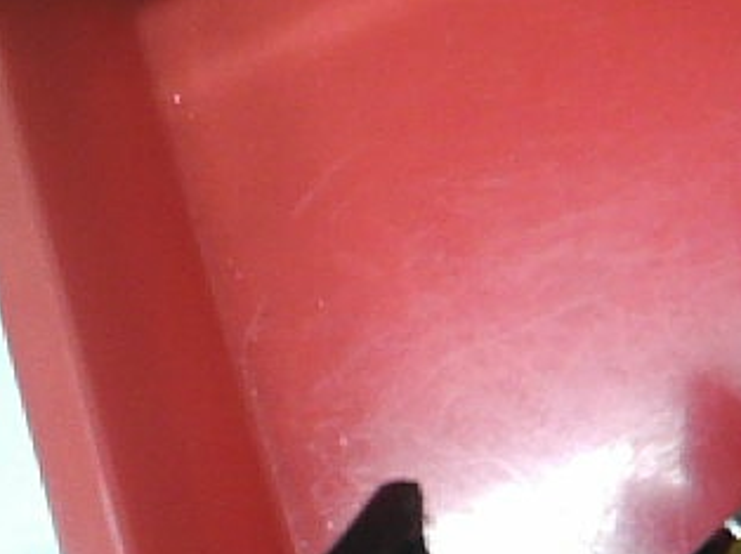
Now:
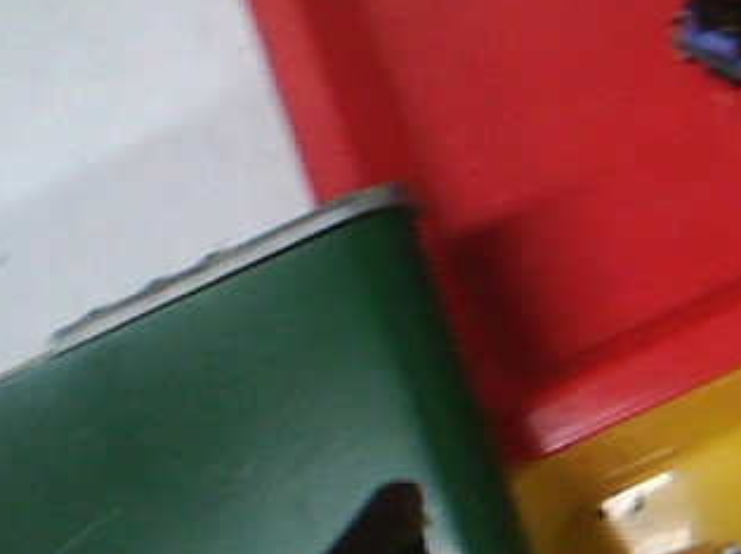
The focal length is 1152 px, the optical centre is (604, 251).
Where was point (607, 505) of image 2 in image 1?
out of view
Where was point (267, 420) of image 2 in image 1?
out of view
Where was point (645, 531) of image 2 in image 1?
out of view
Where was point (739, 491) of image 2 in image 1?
out of view
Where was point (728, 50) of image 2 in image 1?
out of view
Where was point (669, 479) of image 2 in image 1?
out of view
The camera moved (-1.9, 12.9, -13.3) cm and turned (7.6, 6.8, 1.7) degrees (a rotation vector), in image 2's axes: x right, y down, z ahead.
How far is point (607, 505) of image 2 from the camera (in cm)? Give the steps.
Match in image 1: out of view, so can't triangulate
Depth by eye ≈ 28.1 cm
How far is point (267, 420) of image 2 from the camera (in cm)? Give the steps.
Match in image 1: out of view, so can't triangulate
Depth by eye ≈ 23.5 cm
